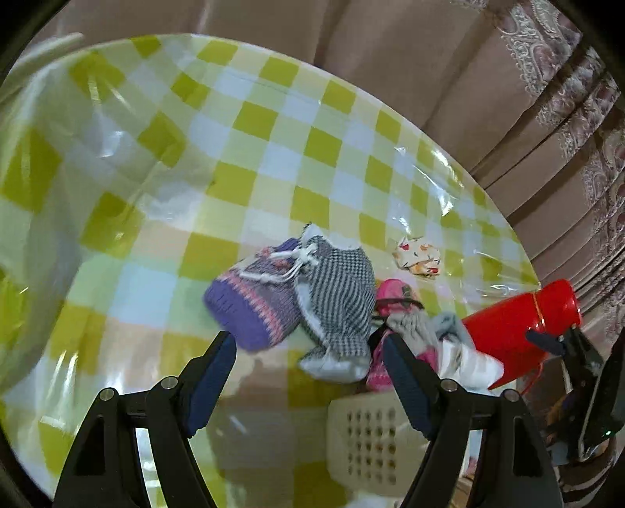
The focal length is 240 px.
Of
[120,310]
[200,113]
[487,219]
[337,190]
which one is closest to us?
[120,310]

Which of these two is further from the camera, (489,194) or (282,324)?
(489,194)

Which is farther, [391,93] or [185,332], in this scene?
[391,93]

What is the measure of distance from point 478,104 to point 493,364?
49.3 cm

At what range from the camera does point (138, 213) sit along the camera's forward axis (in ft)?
0.630

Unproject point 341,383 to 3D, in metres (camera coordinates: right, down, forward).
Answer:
(0.032, 0.110, 0.214)

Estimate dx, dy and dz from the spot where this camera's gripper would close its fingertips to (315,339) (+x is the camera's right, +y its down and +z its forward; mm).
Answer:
(6, 29, 81)

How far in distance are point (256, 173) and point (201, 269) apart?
0.498ft

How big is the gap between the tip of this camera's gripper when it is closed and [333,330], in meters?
0.079

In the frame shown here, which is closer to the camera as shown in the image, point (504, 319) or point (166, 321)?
point (166, 321)

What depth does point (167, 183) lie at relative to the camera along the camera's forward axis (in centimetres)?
21.1

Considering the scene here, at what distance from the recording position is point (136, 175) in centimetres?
17.6

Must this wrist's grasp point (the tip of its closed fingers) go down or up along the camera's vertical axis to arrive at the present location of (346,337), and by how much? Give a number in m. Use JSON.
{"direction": "down", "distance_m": 0.025}

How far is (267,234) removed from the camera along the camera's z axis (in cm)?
27.5

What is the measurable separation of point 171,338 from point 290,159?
0.893 ft

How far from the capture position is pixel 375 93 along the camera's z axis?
363 mm

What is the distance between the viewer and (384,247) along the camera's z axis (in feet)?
1.215

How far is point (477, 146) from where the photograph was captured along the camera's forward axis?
0.406 m

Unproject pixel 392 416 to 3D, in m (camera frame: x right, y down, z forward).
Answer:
(0.053, 0.094, 0.127)

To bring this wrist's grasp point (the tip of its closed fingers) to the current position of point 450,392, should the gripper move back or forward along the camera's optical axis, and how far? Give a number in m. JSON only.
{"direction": "back", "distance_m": 0.066}

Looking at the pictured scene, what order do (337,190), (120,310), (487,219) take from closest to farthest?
(120,310) < (337,190) < (487,219)

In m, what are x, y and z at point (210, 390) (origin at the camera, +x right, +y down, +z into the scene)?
(-0.038, 0.046, 0.078)

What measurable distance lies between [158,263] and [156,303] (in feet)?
0.129

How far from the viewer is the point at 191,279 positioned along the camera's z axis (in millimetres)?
206

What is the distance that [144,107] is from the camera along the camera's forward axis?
15.7cm

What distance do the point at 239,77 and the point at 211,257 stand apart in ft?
0.930

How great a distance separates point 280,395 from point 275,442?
0.043 m
